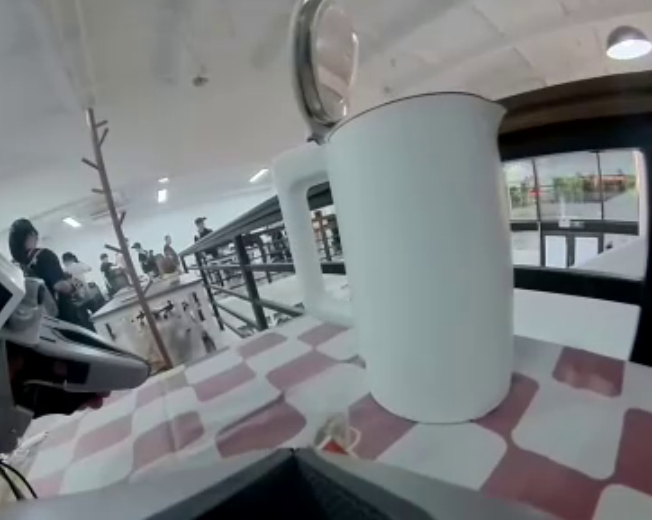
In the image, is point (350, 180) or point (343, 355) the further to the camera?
point (343, 355)

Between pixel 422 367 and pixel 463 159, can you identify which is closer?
pixel 463 159

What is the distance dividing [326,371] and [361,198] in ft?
0.68

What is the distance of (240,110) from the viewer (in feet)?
12.59

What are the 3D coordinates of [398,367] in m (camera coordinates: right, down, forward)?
(0.059, 0.083, 0.200)

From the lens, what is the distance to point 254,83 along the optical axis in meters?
3.82

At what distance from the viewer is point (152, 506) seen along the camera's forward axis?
1.75 inches

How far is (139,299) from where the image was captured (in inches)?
41.56

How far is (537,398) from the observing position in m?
0.18

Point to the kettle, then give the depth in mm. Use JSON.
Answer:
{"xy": [418, 252], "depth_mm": 178}

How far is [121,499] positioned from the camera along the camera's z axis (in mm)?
44

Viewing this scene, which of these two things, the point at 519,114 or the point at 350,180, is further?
the point at 519,114

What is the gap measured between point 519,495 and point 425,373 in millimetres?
106

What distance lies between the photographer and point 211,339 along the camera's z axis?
2.48 metres

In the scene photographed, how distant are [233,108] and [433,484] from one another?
15.112 feet

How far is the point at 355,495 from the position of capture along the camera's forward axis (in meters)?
0.06

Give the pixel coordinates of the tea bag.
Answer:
[328, 439]

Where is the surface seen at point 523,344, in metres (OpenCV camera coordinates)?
(0.230, 0.087, 0.269)

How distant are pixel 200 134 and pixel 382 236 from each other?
4.33m
